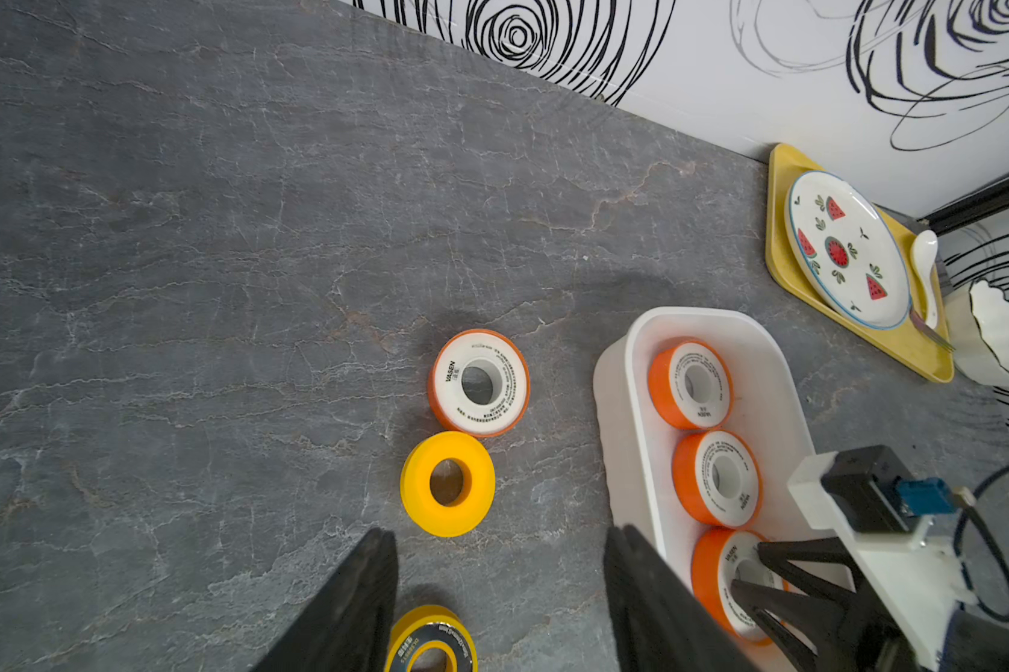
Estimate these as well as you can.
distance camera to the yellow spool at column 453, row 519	9.7 in
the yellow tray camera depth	20.1 in
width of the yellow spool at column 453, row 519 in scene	2.3 in
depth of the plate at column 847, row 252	20.5 in
